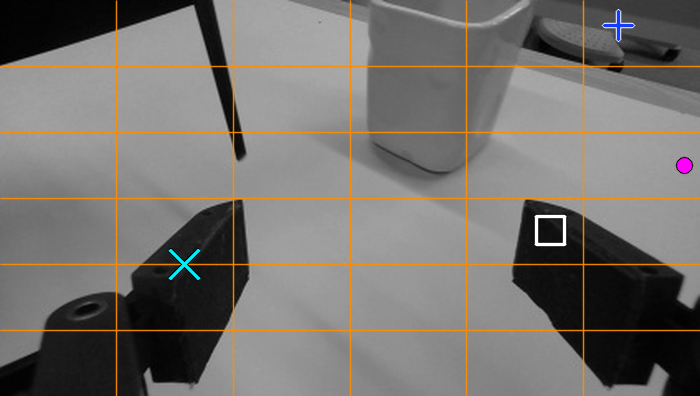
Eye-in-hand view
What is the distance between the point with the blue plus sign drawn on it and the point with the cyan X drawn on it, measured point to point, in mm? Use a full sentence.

The distance separating the point with the blue plus sign drawn on it and the point with the cyan X drawn on it is roughly 1507 millimetres.

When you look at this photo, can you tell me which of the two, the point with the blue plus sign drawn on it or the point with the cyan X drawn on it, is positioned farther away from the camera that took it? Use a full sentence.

Between the point with the cyan X drawn on it and the point with the blue plus sign drawn on it, the one that lies farther from the camera is the point with the blue plus sign drawn on it.

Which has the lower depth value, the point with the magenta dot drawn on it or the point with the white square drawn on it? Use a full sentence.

Of the two, the point with the magenta dot drawn on it and the point with the white square drawn on it, the one nearest the camera is the point with the white square drawn on it.

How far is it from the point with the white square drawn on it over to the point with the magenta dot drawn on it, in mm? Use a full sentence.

From the point with the white square drawn on it to the point with the magenta dot drawn on it it is 274 millimetres.

